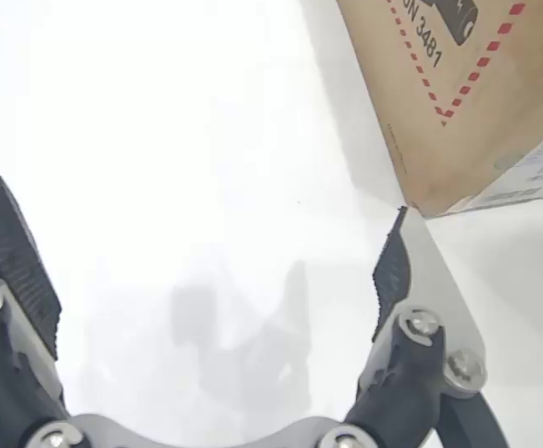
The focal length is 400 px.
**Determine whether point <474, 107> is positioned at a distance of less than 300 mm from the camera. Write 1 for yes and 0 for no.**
1

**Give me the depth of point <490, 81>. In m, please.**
0.157 m

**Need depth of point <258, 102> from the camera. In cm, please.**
27.3 cm

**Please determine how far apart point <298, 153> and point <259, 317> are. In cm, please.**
10.6 cm

